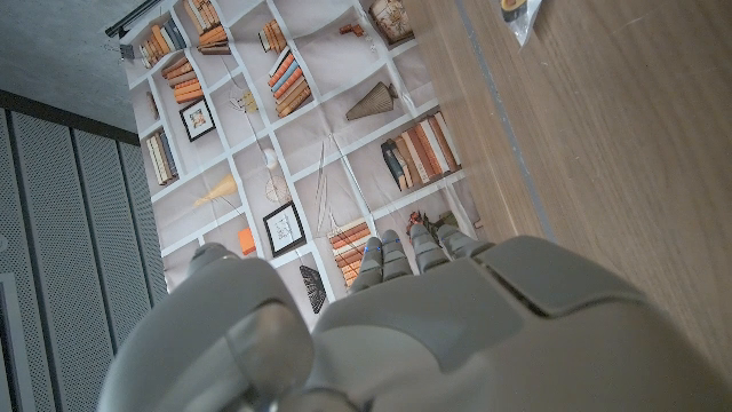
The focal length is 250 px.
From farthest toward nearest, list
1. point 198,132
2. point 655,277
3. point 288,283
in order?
point 198,132 > point 288,283 > point 655,277

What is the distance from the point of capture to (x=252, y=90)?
724 mm

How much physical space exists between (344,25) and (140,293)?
4.866 ft

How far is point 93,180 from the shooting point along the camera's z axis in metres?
1.247

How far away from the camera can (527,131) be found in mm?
287

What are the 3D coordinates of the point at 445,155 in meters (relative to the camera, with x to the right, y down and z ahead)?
(0.199, -0.124, 0.594)

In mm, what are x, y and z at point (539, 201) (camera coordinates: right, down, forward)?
(218, -12, 310)

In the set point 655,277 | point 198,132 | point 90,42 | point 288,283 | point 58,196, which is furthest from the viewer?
point 58,196

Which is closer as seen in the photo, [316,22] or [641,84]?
[641,84]

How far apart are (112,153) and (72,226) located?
1.448ft

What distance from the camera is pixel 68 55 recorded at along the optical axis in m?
1.002

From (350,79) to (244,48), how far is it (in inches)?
13.58

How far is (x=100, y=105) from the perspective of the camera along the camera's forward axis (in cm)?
126.8

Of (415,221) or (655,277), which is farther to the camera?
(415,221)

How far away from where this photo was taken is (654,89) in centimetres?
14.8

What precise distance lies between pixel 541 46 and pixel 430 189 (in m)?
0.379

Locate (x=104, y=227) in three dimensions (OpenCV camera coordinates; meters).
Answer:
(-1.233, 0.063, 1.227)

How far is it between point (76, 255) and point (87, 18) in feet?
2.825

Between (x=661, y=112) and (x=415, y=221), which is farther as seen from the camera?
(x=415, y=221)

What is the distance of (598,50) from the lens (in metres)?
0.174

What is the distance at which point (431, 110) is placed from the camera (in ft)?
1.995

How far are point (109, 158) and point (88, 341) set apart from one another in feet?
2.757

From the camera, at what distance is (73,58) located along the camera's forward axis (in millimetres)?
1020
